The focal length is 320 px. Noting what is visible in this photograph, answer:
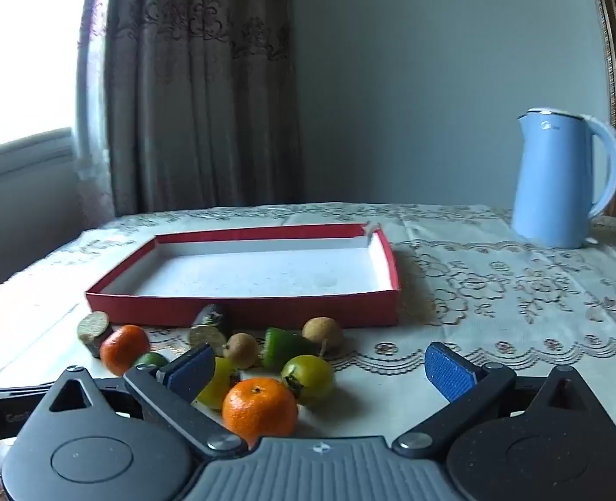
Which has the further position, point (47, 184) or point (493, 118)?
point (493, 118)

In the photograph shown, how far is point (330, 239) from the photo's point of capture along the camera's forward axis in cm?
43.9

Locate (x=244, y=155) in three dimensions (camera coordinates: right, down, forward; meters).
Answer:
(-0.241, -0.359, 1.178)

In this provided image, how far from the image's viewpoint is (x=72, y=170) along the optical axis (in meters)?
0.776

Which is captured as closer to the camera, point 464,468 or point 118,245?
point 464,468

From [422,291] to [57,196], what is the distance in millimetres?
987

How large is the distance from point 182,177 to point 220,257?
601mm

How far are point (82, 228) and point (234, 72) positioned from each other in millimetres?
785

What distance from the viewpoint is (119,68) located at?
26.42 inches

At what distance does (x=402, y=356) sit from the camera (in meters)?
0.234

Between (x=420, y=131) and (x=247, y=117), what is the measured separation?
25.76 inches

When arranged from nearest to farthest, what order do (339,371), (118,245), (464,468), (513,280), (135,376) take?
(464,468) → (135,376) → (339,371) → (513,280) → (118,245)

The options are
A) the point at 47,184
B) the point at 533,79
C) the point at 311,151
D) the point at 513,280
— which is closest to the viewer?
the point at 513,280

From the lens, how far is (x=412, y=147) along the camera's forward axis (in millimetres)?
1118

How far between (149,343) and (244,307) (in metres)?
0.085

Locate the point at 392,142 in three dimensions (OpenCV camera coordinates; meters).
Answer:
(0.316, -0.410, 1.153)

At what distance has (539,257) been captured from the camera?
392 mm

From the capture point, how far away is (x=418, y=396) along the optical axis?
0.634 feet

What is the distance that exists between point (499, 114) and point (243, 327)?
1.100 meters

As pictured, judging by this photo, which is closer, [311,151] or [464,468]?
[464,468]

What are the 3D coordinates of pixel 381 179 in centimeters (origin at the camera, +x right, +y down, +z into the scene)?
(28.4, -27.7, 122.8)

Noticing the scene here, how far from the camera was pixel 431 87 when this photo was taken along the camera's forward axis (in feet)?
3.310

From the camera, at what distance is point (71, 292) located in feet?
1.175
